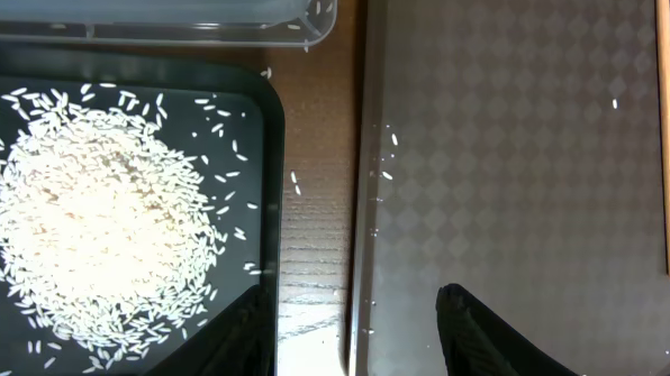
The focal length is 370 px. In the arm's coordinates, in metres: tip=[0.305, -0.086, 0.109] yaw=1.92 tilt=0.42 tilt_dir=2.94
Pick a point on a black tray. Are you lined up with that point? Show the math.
Black tray: at (41, 69)
Going straight down, the gripper lands at: (303, 211)
Error right in the image ≈ -0.126 m
Error up in the image ≈ 0.075 m
Image right, in the arm's axes = (cos(yaw), sin(yaw)) = (cos(1.92), sin(1.92)) = (-0.342, 0.940)
Image up, in the arm's axes = (-sin(yaw), cos(yaw)) = (-0.940, -0.342)
Move = error right * image right + error up * image up = -0.126 * (-0.342, 0.940) + 0.075 * (-0.940, -0.342) = (-0.027, -0.144) m
New position = tip + move = (0.305, -0.086) + (-0.027, -0.144) = (0.278, -0.230) m
Length of the move = sqrt((-0.027)^2 + (-0.144)^2) = 0.147 m
Lined up (within 0.02 m)? 0.147 >= 0.02, so no
